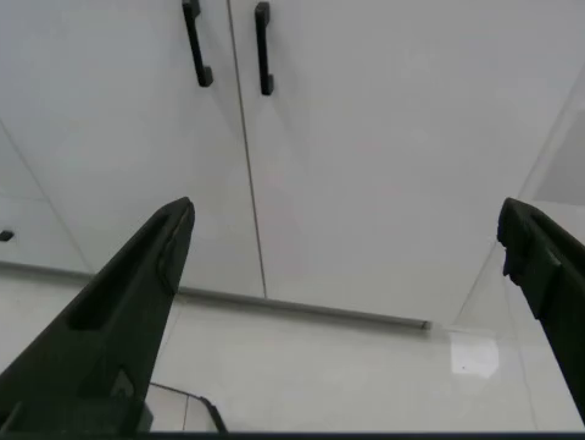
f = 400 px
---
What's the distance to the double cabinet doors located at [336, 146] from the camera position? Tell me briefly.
That's 53.4 centimeters.
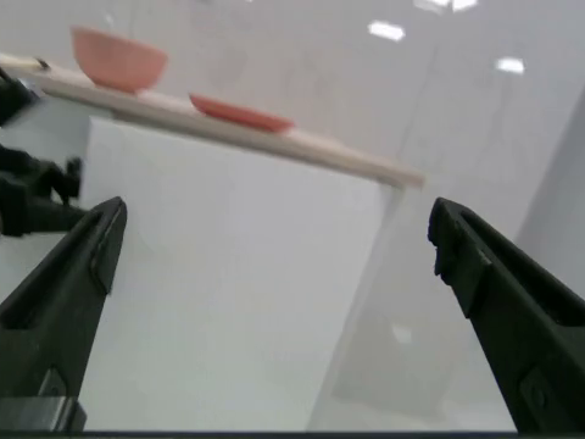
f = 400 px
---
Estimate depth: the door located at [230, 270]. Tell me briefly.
Looks like 56.6 centimeters.
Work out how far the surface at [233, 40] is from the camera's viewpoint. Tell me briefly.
Somewhere near 103.4 centimeters.
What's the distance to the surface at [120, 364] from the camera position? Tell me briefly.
That's 60.2 centimeters.
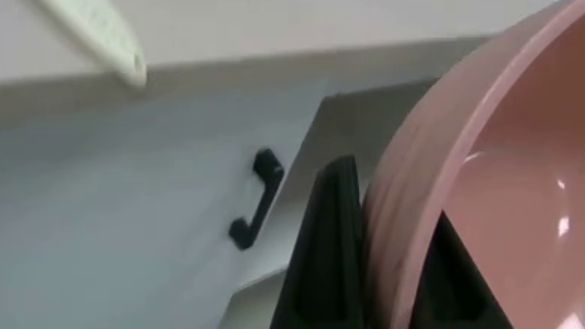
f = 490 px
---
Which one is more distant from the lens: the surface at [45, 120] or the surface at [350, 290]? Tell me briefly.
The surface at [45, 120] is further.
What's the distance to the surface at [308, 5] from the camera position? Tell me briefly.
Close to 35.8 centimeters.
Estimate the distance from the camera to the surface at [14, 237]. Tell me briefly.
It's 28.1 centimeters away.
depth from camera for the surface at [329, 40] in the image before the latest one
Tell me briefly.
It's about 104.8 centimeters away.
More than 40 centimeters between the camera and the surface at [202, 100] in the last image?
No
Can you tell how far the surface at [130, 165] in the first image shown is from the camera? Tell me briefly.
I'd estimate 65.5 centimeters.
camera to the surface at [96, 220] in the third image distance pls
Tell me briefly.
31.3 centimeters or so.
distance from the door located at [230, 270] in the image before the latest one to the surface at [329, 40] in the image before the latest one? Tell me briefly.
Roughly 74.7 centimeters in a straight line.
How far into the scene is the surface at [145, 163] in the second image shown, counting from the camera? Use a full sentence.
The surface at [145, 163] in the second image shown sits about 52.0 centimeters away.
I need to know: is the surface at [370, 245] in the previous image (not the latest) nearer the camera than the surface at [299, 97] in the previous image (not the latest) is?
Yes
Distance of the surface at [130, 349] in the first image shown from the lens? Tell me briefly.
Roughly 8.5 centimeters.
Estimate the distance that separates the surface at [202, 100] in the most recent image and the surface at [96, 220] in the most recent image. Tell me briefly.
10.1 centimeters or so.
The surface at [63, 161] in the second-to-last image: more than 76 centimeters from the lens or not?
No
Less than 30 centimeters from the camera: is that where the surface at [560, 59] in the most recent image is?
Yes
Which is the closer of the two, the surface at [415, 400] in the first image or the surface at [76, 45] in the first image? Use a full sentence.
The surface at [76, 45] in the first image is in front.
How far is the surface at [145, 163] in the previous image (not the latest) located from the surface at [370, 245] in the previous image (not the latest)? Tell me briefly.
Approximately 32.5 centimeters.
